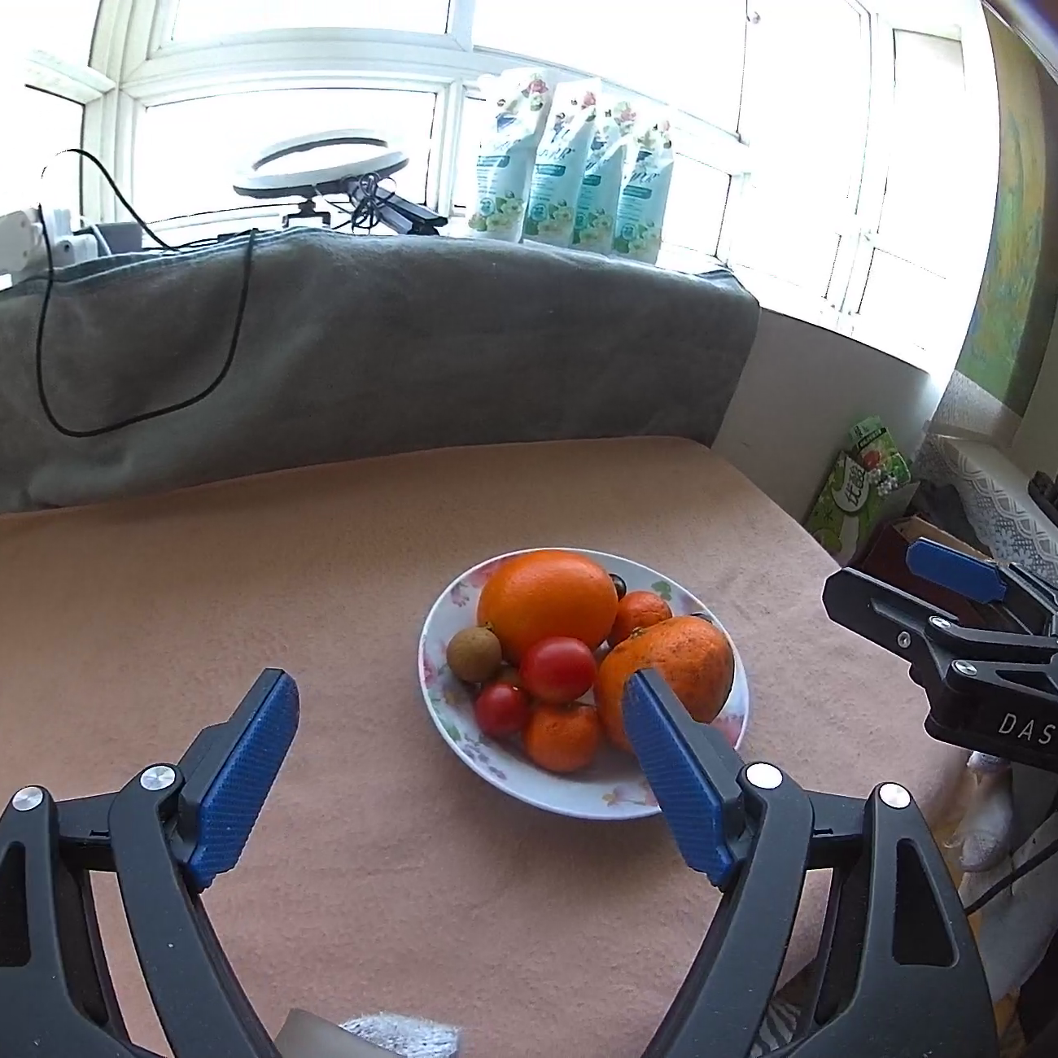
The speckled tan-brown fruit at pixel (472, 652): how wide?
A: 80 millimeters
B: 26 millimeters
C: 46 millimeters
B
how far away is the floral plate at pixel (613, 788) from the camera in this shot
A: 201 millimeters
B: 558 millimeters
C: 335 millimeters
A
